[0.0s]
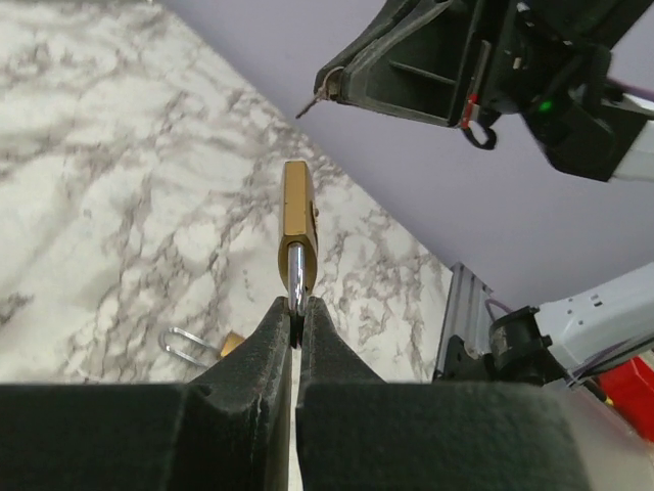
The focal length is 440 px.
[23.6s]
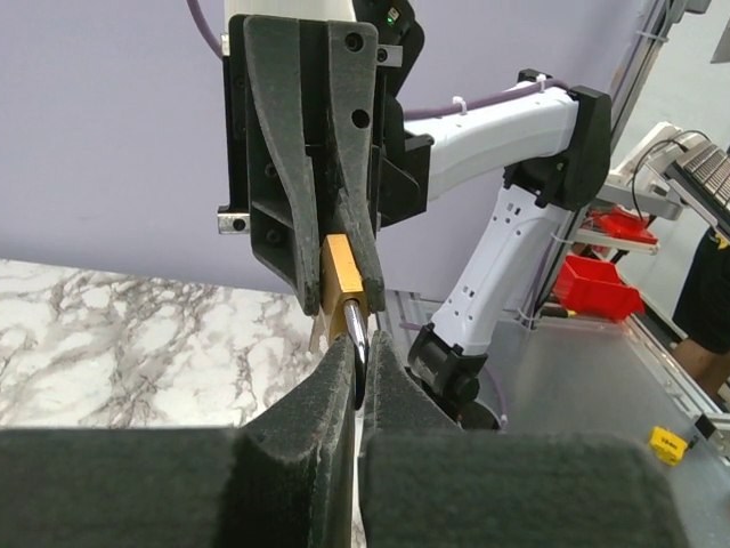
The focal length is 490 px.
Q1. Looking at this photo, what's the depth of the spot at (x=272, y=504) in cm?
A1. 4.5

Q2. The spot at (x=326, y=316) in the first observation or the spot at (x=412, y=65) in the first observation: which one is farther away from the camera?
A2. spot at (x=412, y=65) in the first observation

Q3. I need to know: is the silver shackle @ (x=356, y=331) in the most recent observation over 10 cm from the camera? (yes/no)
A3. Yes

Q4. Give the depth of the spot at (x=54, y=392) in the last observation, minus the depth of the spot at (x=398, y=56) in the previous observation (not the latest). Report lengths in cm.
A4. 35.5

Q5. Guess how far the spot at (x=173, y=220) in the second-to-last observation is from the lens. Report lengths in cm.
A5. 47.0

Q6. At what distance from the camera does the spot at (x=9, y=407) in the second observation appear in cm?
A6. 56.1

